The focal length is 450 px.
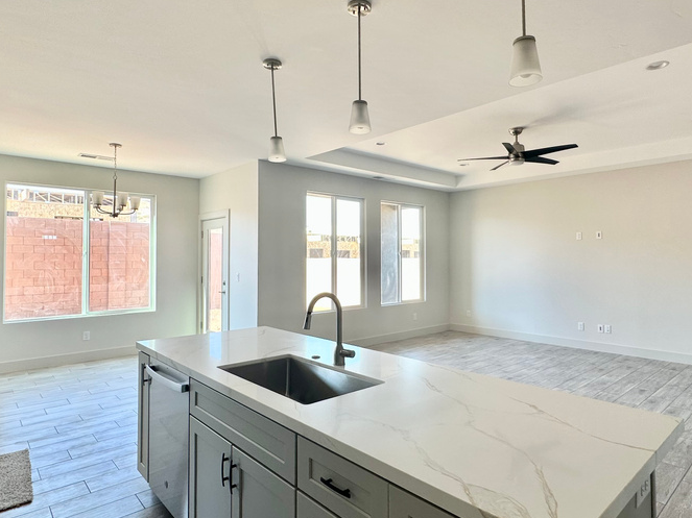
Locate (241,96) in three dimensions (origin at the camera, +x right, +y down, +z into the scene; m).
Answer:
(-0.80, -1.26, 3.45)

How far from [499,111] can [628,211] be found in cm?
315

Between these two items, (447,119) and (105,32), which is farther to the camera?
(447,119)

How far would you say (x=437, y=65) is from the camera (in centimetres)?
281

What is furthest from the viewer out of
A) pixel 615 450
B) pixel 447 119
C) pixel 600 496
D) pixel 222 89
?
pixel 447 119

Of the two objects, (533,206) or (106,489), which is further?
(533,206)

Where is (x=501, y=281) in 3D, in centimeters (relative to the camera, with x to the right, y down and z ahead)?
(266, 38, 748)

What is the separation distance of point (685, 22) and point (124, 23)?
290 cm

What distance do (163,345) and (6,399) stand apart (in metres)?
3.11

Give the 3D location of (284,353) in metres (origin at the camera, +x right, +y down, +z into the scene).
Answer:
(-0.31, 0.49, 2.35)

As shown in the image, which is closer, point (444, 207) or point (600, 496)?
point (600, 496)

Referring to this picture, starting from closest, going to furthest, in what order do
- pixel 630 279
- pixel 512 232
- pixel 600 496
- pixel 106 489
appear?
pixel 600 496 → pixel 106 489 → pixel 630 279 → pixel 512 232

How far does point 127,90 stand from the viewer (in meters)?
3.35

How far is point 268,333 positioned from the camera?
2.96 metres

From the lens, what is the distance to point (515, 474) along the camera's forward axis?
1.05 metres

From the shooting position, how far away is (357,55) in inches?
105

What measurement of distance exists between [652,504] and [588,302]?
19.0 ft

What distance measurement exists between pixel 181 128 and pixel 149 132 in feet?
1.26

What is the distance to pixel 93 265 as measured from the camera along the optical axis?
20.3 feet

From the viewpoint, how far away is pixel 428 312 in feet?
26.2

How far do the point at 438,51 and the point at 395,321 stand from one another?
5.36 m

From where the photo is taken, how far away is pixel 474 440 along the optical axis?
49.1 inches

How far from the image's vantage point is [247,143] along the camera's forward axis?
191 inches
